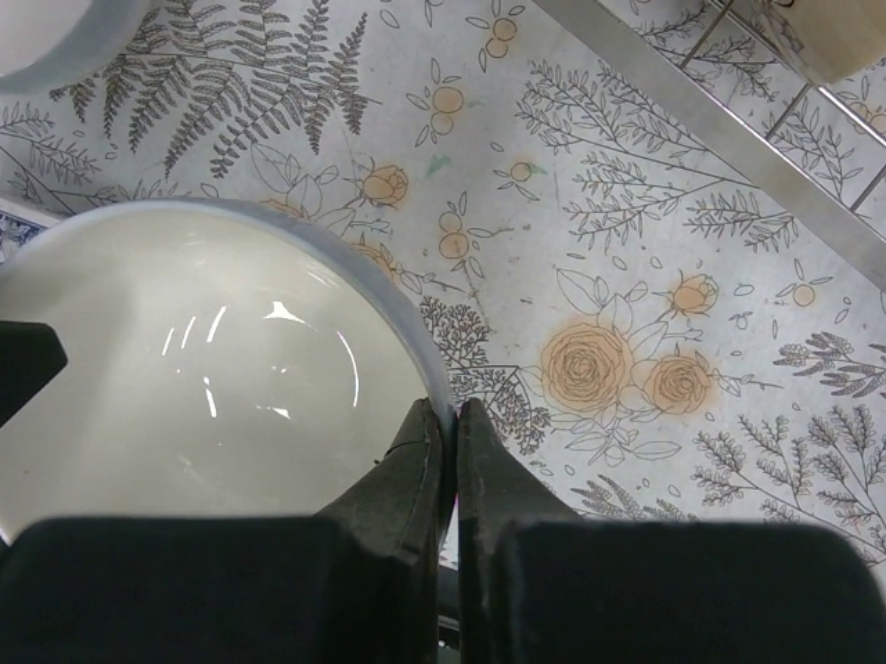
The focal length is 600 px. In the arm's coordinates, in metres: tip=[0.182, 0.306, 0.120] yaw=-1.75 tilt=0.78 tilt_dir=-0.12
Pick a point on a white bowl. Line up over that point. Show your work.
White bowl: pixel (222, 408)
Where the gripper would land: (469, 356)
Offset right in the picture ≈ -0.068 m
Offset up in the picture ≈ -0.004 m
Picture right, in the arm's axes = (cos(yaw), sin(yaw)) = (cos(-1.75), sin(-1.75)) = (-0.178, -0.984)
Picture up, in the arm's axes = (-sin(yaw), cos(yaw)) = (0.984, -0.178)
Move = offset right × picture right + offset up × picture up = -0.068 × (-0.178, -0.984) + (-0.004) × (0.984, -0.178) = (0.008, 0.068) m
New position = tip + move = (0.182, 0.306) + (0.008, 0.068) = (0.190, 0.374) m
Distance to move = √(0.008² + 0.068²) = 0.068 m
Lined up to begin with (within 0.02 m)? 0.068 ≥ 0.02, so no
